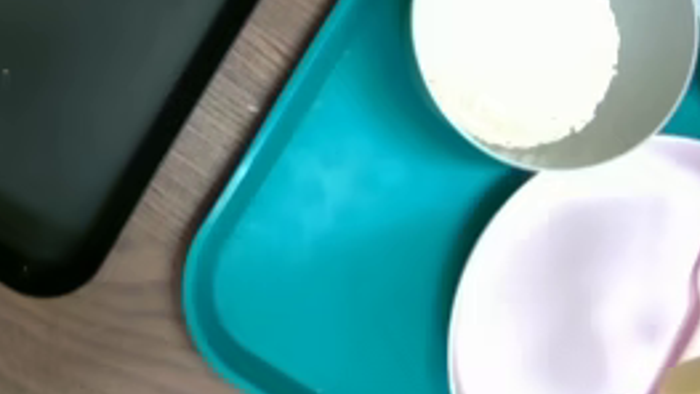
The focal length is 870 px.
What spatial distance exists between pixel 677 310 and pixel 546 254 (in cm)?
6.7

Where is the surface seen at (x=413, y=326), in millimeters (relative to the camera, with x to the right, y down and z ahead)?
(26, 57, 404)

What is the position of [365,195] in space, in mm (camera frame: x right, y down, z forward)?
(5, -1, 396)

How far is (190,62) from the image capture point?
370mm

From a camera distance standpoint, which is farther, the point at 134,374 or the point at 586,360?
the point at 586,360

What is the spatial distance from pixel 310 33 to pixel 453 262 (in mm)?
121

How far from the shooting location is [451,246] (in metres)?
0.408

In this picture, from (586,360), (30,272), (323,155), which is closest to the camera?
(30,272)

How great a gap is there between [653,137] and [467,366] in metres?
0.124

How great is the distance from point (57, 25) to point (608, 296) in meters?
0.274

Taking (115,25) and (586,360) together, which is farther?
(586,360)

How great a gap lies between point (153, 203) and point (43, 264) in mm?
54

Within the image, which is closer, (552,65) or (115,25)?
(115,25)

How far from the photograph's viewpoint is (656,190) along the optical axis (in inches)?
16.62

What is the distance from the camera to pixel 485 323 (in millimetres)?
409

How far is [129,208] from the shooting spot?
0.366m

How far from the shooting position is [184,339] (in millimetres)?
379

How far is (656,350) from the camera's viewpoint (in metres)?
0.432

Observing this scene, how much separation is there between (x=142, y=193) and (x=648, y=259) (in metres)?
0.230

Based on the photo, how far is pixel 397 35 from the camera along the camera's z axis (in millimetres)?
397

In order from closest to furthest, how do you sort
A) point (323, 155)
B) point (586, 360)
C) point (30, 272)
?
point (30, 272)
point (323, 155)
point (586, 360)

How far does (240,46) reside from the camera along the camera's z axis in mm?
379

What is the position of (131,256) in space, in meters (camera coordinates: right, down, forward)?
(-0.095, 0.026, 0.370)
